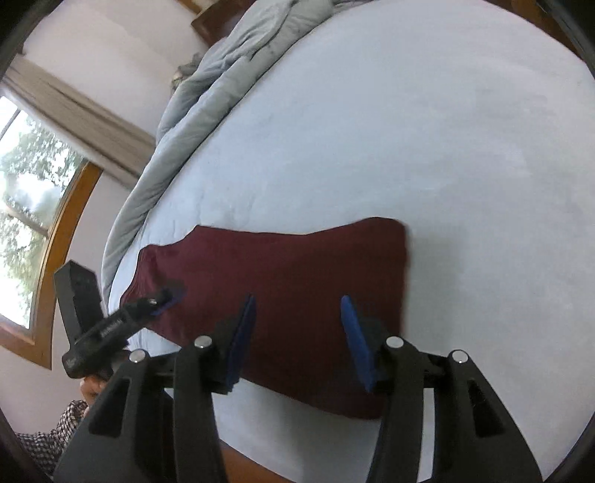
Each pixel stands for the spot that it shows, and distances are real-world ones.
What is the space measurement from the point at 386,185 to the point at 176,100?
3.657 feet

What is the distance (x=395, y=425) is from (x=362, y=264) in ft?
0.551

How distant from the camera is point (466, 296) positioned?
0.458 ft

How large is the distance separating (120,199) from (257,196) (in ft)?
4.541

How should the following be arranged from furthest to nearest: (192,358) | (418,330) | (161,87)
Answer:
(161,87), (418,330), (192,358)

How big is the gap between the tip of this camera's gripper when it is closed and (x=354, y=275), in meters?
0.089

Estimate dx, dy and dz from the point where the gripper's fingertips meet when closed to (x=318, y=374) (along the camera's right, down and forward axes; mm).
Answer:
(17, 82, 51)

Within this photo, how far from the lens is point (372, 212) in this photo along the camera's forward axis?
22.9 cm

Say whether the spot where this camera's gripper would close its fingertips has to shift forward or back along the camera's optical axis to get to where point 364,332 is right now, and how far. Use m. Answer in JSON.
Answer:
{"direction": "back", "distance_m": 0.040}

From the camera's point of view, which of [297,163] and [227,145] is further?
[227,145]

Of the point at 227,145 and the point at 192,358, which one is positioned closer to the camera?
the point at 192,358

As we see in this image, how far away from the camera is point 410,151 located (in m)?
0.229

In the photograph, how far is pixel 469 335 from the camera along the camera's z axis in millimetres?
126

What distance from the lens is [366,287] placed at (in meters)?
0.192

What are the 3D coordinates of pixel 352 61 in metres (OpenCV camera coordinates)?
(0.132, -0.443, 0.415)

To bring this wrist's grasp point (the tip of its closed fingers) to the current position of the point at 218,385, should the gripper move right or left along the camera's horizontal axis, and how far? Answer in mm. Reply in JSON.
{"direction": "left", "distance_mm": 28}

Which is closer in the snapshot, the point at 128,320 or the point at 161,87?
the point at 128,320

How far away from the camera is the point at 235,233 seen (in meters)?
0.344

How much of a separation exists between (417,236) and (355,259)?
2.47 inches

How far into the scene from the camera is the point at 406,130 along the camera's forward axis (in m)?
0.245

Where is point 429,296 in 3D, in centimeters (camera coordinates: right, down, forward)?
(10.6, 4.3, 15.9)

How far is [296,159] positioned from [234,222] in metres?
0.151

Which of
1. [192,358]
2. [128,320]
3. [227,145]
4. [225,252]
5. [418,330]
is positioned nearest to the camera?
[192,358]

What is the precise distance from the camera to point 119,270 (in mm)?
718

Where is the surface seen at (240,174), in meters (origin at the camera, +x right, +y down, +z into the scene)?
(-0.126, -0.146, 0.462)

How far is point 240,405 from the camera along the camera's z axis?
222mm

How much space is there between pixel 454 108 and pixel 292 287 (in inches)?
12.07
